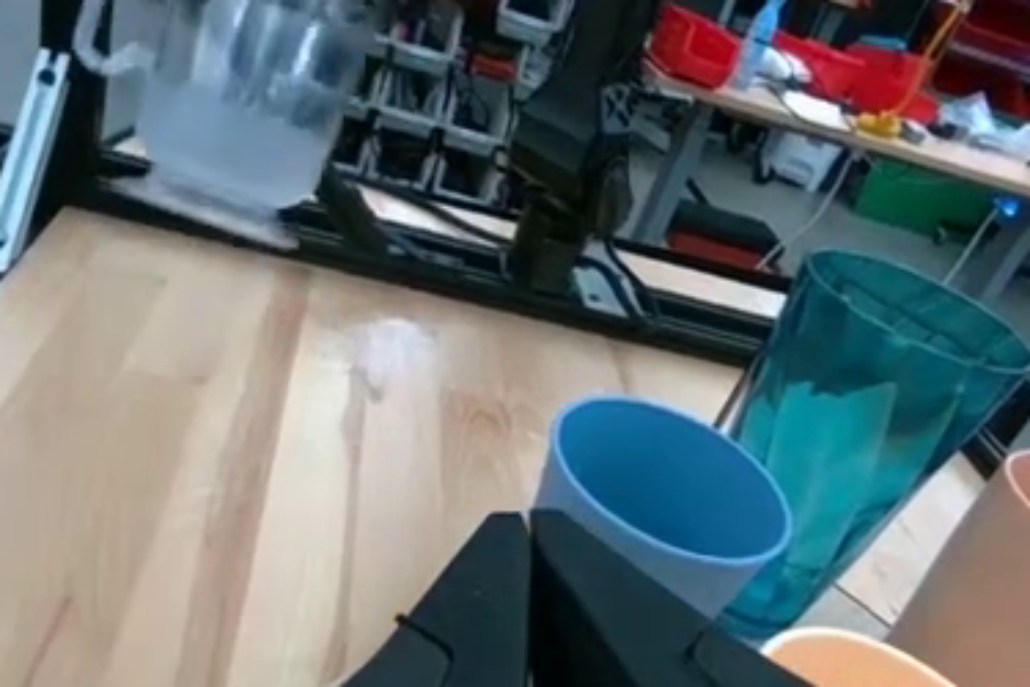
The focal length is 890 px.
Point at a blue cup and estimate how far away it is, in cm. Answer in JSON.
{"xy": [655, 482], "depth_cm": 32.4}
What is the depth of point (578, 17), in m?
0.595
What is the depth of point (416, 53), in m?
2.160
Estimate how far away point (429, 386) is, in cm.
57.4
